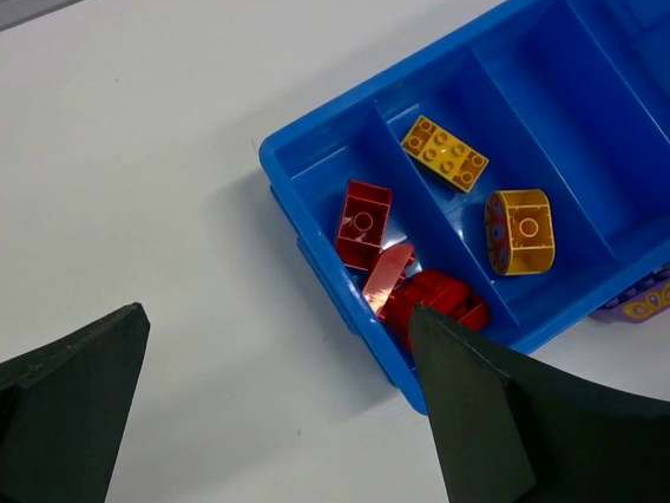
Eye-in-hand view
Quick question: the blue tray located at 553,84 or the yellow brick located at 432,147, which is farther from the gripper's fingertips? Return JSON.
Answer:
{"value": "blue tray"}
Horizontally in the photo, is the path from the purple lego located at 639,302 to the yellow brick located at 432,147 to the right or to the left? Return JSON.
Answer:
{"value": "left"}
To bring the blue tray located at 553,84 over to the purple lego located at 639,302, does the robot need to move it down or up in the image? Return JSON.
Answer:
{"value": "down"}
